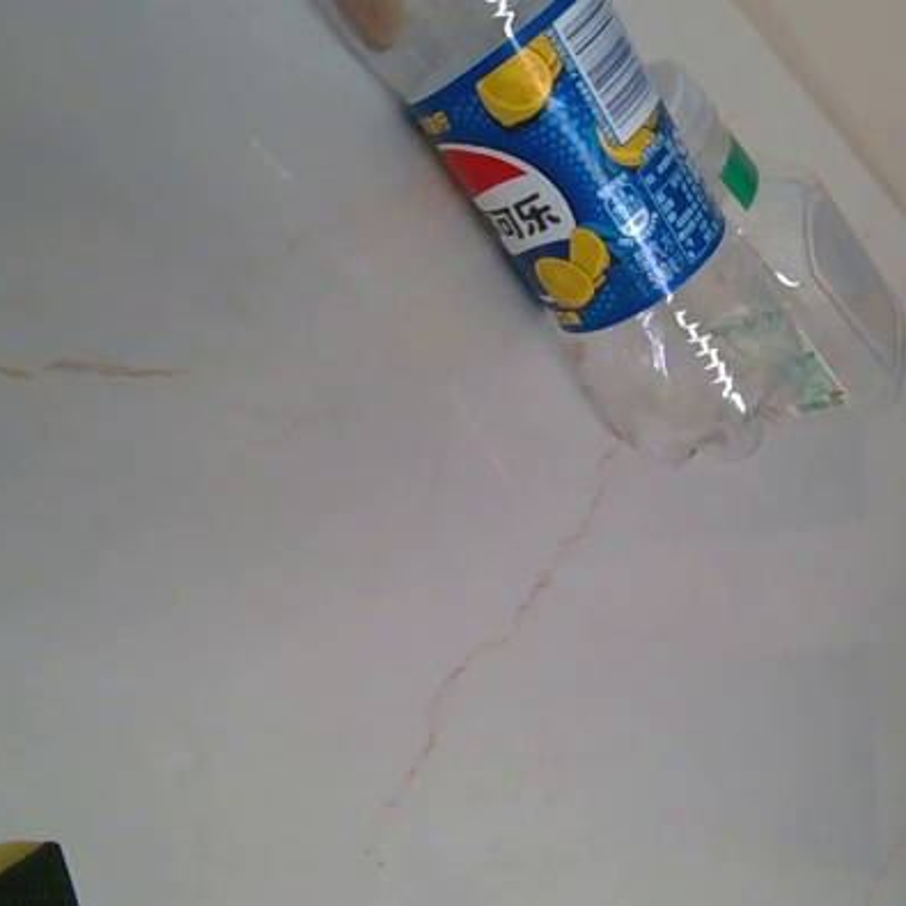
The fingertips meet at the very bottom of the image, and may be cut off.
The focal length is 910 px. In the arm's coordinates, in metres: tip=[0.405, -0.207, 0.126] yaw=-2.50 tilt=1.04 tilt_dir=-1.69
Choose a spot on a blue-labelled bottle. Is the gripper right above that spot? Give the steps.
Blue-labelled bottle: at (560, 161)
Spot straight below the gripper: (59, 832)
Gap right in the image ≈ 0.085 m
Gap up in the image ≈ 0.160 m
Image right, in the arm's axes = (cos(yaw), sin(yaw)) = (cos(-2.50), sin(-2.50)) = (-0.801, -0.598)
Image up, in the arm's axes = (-sin(yaw), cos(yaw)) = (0.598, -0.801)
Move = gap right × image right + gap up × image up = 0.085 × (-0.801, -0.598) + 0.160 × (0.598, -0.801) = (0.028, -0.179) m
Goal = tip + move = (0.405, -0.207) + (0.028, -0.179) = (0.433, -0.386) m
Distance to move = √(0.028² + (-0.179)²) = 0.181 m
Lined up (within 0.02 m)? 0.181 ≥ 0.02, so no
